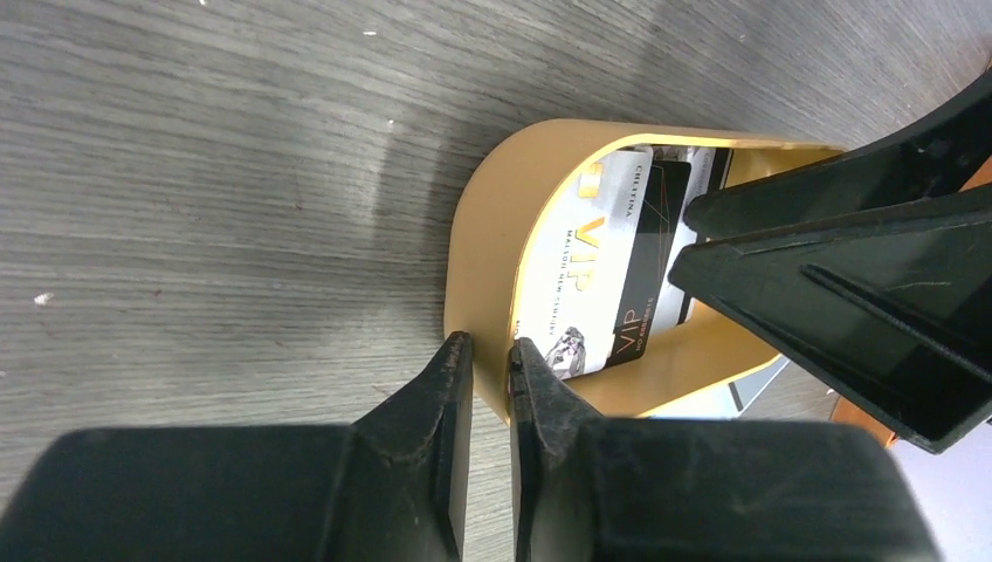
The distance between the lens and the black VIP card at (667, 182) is 0.194 m.
